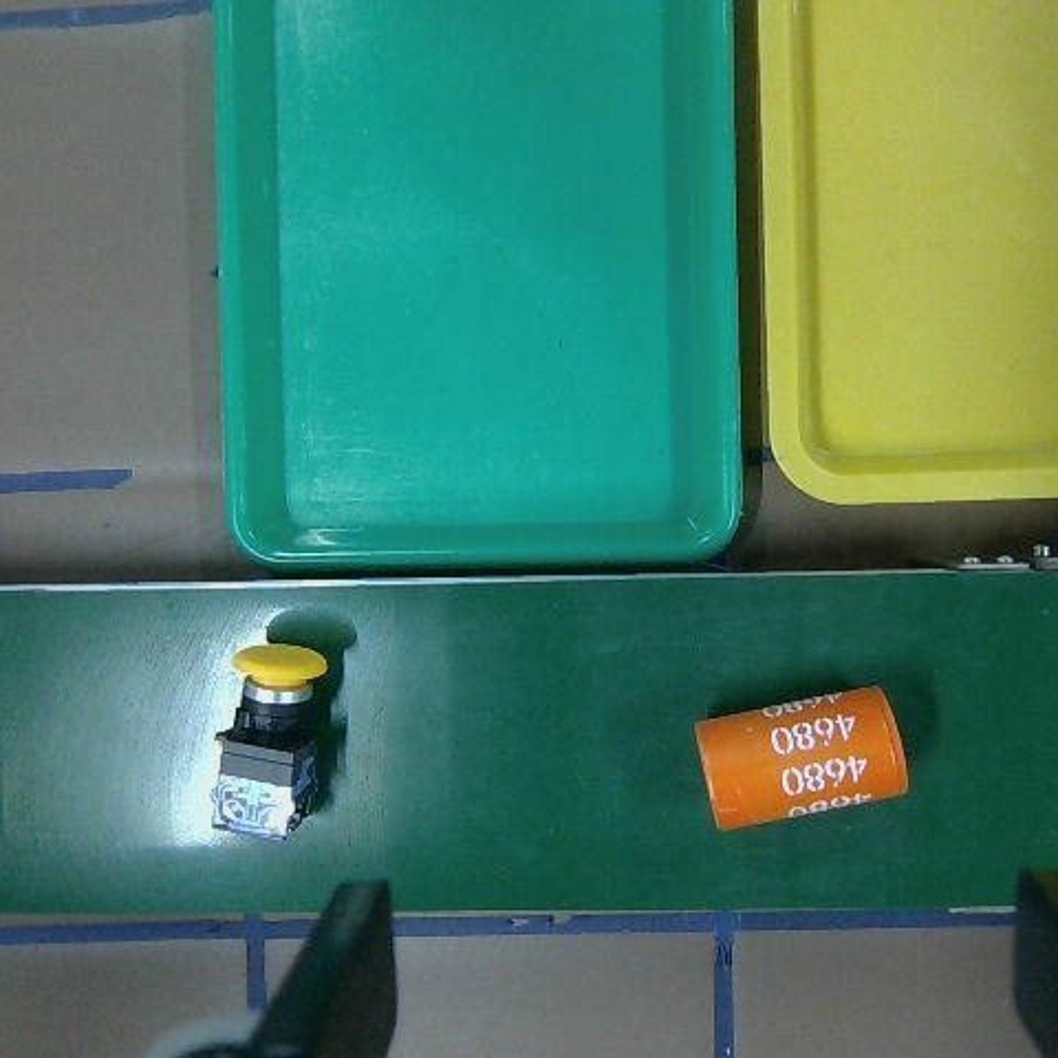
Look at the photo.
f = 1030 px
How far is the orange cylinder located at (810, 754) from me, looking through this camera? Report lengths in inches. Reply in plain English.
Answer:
Looking through the camera, the orange cylinder located at (810, 754) is about 16.9 in away.
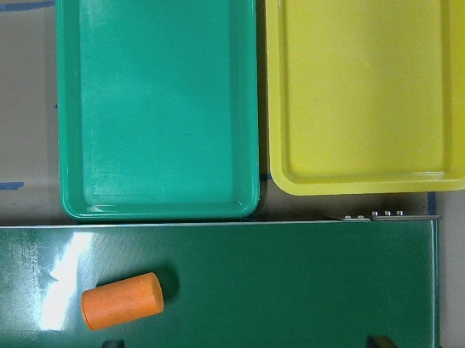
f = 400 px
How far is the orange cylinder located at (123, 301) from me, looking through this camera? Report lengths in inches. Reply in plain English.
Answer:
Looking through the camera, the orange cylinder located at (123, 301) is about 17.3 in away.
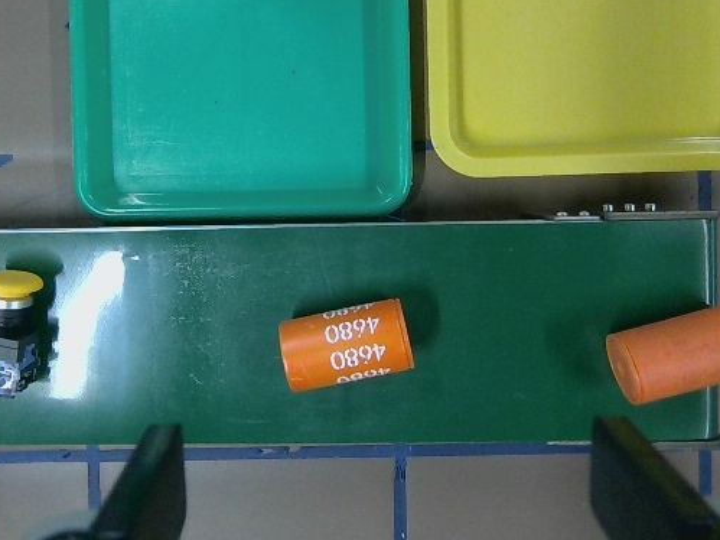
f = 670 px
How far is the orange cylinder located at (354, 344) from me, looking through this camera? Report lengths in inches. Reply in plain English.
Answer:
Looking through the camera, the orange cylinder located at (354, 344) is about 17.0 in away.
